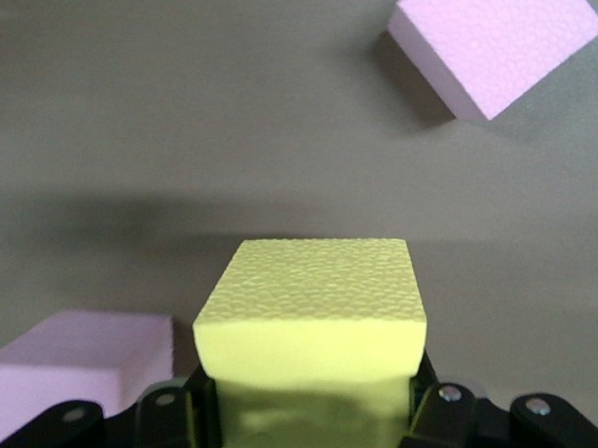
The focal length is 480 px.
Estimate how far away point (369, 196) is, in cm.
25.7
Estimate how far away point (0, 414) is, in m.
0.210
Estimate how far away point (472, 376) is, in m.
0.268
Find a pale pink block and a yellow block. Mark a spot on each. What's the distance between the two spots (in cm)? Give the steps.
Pale pink block: at (102, 358), depth ≈ 21.9 cm
Yellow block: at (308, 328), depth ≈ 11.8 cm
Offset across the image ≈ 11.6 cm
Depth offset = 21.9 - 11.8 = 10.1 cm
Total distance = √(offset across the image² + depth offset²) = √(11.6² + 10.1²) = 15.4 cm
